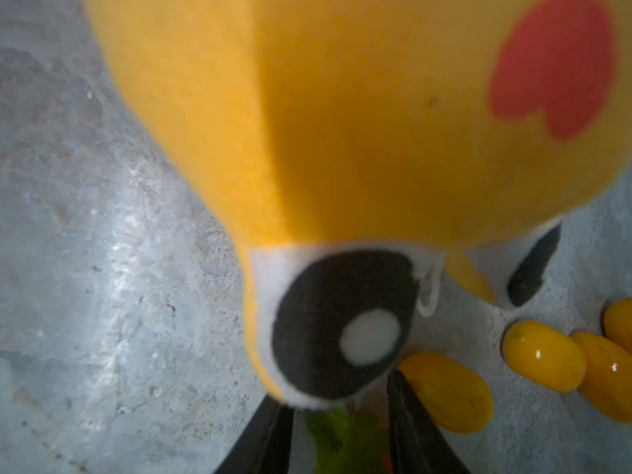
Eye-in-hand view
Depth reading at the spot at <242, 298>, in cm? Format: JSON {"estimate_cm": 10.0}
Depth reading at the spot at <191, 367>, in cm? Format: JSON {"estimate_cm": 9.8}
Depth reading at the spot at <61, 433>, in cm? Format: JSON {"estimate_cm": 9.4}
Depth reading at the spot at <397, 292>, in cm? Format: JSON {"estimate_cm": 4.4}
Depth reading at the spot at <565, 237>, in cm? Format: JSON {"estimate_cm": 12.0}
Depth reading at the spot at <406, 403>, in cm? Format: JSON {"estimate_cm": 7.9}
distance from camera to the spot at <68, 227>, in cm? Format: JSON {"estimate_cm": 9.2}
